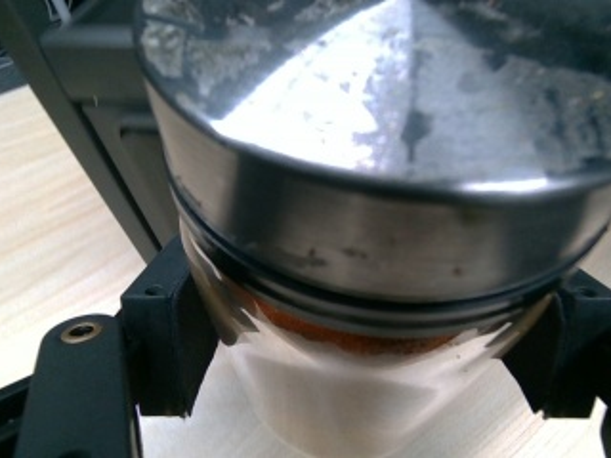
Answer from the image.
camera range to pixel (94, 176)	16.9 centimeters
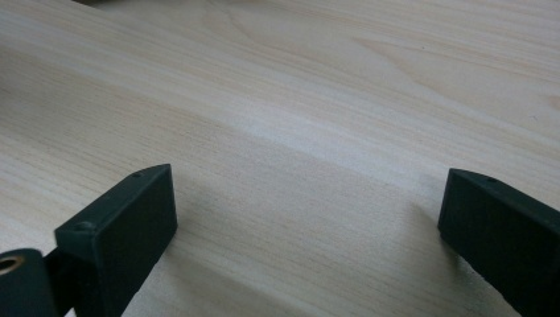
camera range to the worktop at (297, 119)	11.7 centimeters
